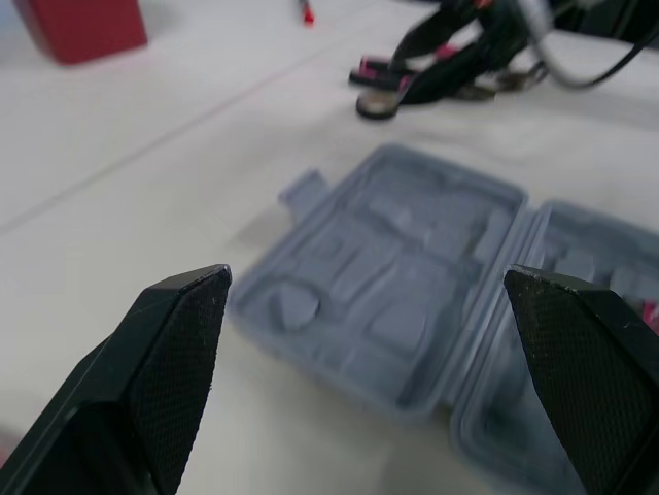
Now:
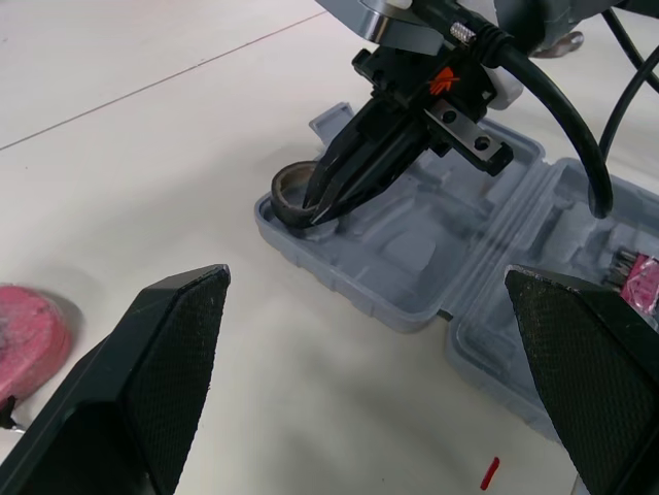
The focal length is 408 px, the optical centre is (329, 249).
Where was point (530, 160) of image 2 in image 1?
[514, 209]
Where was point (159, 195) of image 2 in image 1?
[121, 293]
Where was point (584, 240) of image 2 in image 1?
hidden
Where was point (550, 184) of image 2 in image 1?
[539, 231]
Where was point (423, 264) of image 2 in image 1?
[415, 342]
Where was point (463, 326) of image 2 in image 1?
[468, 417]
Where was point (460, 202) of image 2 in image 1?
[447, 263]
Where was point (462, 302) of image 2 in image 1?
[463, 387]
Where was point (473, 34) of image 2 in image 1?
moved
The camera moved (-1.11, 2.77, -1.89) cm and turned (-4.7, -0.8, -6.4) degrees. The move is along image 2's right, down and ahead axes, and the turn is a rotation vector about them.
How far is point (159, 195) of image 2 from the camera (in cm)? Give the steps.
Match in image 1: (121, 293)
Lens distortion: small
Without the rotation = (121, 293) rotated by (4.7, 0.8, 6.4) degrees = (127, 236)
Disparity in y = 236 − 195 = 41 px
Pixels from centre = 236 − 249 = -13 px
Depth = (focal length × move down − pixels from centre × move ahead) ÷ disparity = (408 × 2.77 − (-13) × (-1.89)) ÷ 41 = (1130.16 − 24.57) ÷ 41 = 1105.59 ÷ 41 = 27.0 cm
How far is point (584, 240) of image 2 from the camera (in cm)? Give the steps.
Match in image 1: hidden, so can't triangulate
Depth by eye ≈ 25.4 cm
